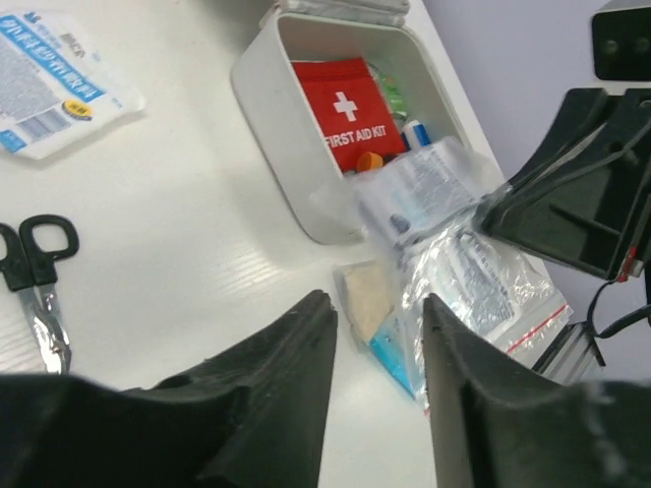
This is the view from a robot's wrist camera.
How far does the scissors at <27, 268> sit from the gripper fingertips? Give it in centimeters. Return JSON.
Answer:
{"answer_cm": 26.7}
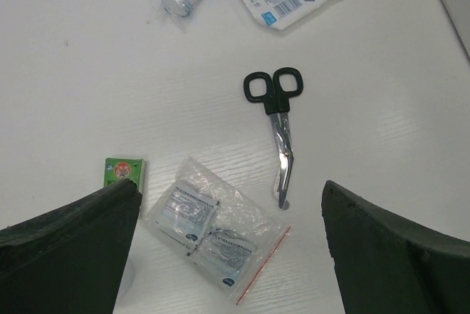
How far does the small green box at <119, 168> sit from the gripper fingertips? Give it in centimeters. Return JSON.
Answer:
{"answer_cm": 18.1}
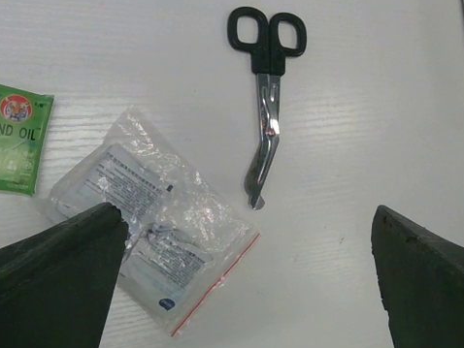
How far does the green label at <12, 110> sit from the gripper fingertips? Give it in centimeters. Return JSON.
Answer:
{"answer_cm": 15.4}
